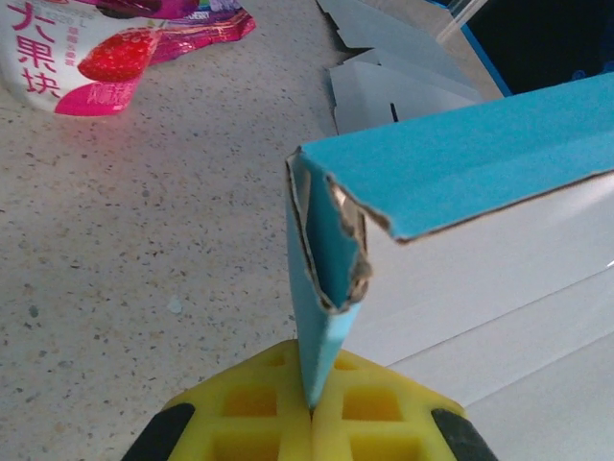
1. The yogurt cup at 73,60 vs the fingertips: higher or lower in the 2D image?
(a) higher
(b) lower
(a)
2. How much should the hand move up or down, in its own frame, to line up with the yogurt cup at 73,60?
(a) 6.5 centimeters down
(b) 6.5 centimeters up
(b)
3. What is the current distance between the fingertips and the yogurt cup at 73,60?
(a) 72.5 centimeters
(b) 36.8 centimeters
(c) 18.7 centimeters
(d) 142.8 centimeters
(c)
